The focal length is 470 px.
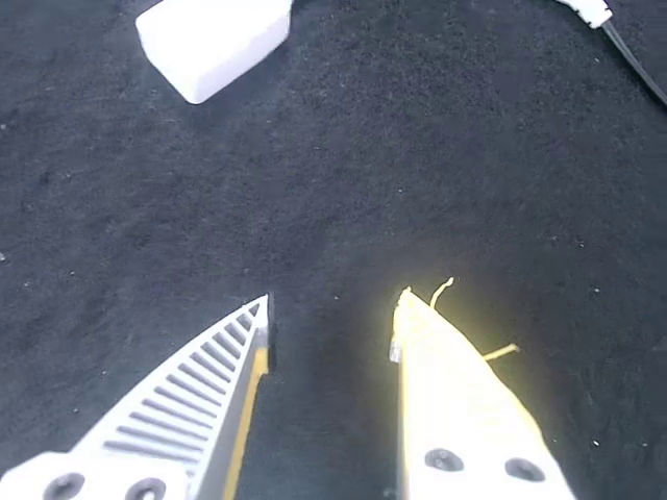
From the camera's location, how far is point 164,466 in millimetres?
70

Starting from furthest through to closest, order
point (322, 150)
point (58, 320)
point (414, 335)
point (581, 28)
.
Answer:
point (581, 28), point (322, 150), point (58, 320), point (414, 335)

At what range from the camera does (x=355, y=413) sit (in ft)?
0.516

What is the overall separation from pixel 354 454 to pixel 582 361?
86 mm

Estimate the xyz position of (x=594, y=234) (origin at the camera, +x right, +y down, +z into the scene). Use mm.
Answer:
(102, -3, 178)

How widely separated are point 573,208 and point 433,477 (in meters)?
0.143

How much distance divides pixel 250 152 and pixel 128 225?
0.049 m

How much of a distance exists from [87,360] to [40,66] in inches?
4.24

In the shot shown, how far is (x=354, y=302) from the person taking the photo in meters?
0.165

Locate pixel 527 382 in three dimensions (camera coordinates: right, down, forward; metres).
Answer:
(0.071, 0.048, 0.164)

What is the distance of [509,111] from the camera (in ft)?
0.610

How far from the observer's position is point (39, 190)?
0.163 metres

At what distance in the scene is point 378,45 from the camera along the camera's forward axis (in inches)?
7.44

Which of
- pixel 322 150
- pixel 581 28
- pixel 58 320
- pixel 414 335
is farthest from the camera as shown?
pixel 581 28

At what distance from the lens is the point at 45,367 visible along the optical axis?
5.92 inches

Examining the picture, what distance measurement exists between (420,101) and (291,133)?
5.2cm

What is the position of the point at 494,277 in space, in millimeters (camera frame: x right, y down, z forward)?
(62, 12, 171)

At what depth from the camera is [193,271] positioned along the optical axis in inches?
6.35

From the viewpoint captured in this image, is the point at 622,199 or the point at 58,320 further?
the point at 622,199

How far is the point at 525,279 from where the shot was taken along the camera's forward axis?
0.564 feet

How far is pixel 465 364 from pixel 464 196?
92 mm

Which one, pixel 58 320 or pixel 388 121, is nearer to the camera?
pixel 58 320
